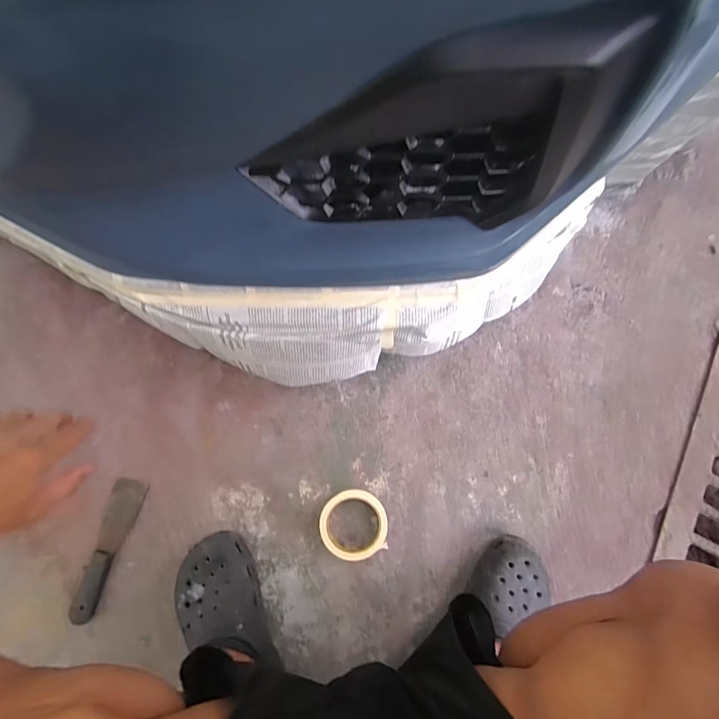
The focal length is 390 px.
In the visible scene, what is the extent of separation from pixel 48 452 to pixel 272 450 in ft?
1.023

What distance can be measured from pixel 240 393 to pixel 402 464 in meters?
0.287

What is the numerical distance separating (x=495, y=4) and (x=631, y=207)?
718mm

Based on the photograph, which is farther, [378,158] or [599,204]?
[599,204]

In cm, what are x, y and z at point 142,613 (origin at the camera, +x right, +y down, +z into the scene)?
(-32.0, 37.4, 58.1)

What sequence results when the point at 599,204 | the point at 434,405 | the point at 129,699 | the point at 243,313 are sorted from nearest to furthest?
the point at 129,699 < the point at 243,313 < the point at 434,405 < the point at 599,204

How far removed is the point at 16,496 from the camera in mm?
336

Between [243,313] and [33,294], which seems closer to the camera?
[243,313]

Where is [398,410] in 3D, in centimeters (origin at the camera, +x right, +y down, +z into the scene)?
(6.3, 8.3, 64.3)

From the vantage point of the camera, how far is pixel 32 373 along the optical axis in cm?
65.5

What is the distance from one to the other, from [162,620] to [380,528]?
345mm

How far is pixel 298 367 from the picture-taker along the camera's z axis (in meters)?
0.531

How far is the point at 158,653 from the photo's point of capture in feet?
1.854

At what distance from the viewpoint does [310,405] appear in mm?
644

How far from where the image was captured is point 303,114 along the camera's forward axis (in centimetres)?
25.7

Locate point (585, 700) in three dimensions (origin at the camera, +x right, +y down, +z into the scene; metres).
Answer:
(0.142, 0.213, 0.247)

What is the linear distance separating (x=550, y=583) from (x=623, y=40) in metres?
0.653

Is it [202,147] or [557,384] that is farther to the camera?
[557,384]

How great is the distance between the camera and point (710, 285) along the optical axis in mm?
716

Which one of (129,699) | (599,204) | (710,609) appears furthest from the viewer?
(599,204)

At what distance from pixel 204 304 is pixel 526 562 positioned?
1.833ft

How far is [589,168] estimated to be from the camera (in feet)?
1.186

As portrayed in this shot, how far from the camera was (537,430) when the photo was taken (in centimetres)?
64.5
